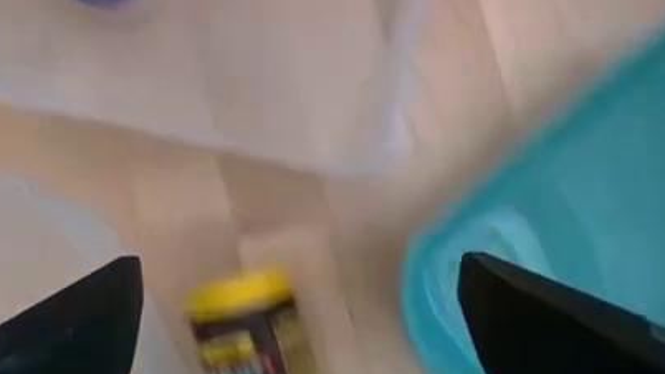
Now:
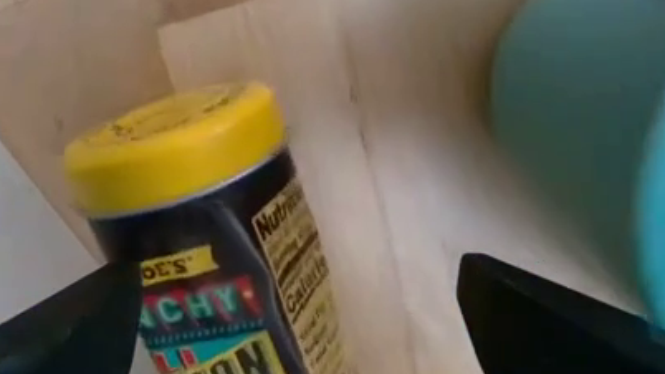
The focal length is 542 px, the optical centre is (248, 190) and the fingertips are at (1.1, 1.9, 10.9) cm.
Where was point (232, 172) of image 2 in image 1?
[264, 302]
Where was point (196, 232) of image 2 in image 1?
[243, 327]
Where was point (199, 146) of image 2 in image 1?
[248, 285]
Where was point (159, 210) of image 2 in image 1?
[227, 314]
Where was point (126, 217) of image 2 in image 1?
[211, 317]
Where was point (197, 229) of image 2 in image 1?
[244, 325]
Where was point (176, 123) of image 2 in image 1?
[239, 276]
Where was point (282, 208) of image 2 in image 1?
[288, 321]
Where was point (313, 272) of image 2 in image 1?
[305, 366]
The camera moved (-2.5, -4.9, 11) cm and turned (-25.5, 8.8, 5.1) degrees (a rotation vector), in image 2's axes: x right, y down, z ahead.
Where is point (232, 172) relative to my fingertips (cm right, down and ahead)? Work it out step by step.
Match in image 1: (264, 302)
Lens distortion: small
Without the rotation = (264, 302) rotated by (25.5, -8.8, -5.1) degrees = (178, 58)
Disparity in y = 58 - 172 = -114 px
Pixels from centre = 58 - 190 = -132 px
Depth = (focal length × move down - pixels from centre × move ahead) / disparity = (542 × (-4.9) - (-132) × 11) / (-114) = (-2655.8 - (-1452)) / (-114) = -1203.8 / (-114) = 10.6 cm
Right of the camera = (x - centre x) × depth / focal length = (232 - 248) × 10.6 / 542 = -0.3 cm
Down from the camera = (y - centre y) × depth / focal length = (172 - 190) × 10.6 / 542 = -0.4 cm
Offset = (right, down, depth) - fingertips = (-0.3, -0.4, 10.6) - (1.1, 1.9, 10.9) = (-1.4, -2.3, -0.3) cm
Would the fingertips close on that exact spot? no
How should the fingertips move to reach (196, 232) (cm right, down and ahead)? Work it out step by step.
Match in image 1: (243, 327)
Lens distortion: small
Without the rotation = (243, 327) rotated by (25.5, -8.8, -5.1) degrees = (160, 85)
Disparity in y = 85 - 232 = -147 px
Pixels from centre = 85 - 190 = -105 px
Depth = (focal length × move down - pixels from centre × move ahead) / disparity = (542 × (-4.9) - (-105) × 11) / (-147) = (-2655.8 - (-1155)) / (-147) = -1500.8 / (-147) = 10.2 cm
Right of the camera = (x - centre x) × depth / focal length = (196 - 248) × 10.2 / 542 = -1.0 cm
Down from the camera = (y - centre y) × depth / focal length = (232 - 190) × 10.2 / 542 = 0.8 cm
Offset = (right, down, depth) - fingertips = (-1.0, 0.8, 10.2) - (1.1, 1.9, 10.9) = (-2.1, -1.1, -0.7) cm
Would the fingertips close on that exact spot? maybe
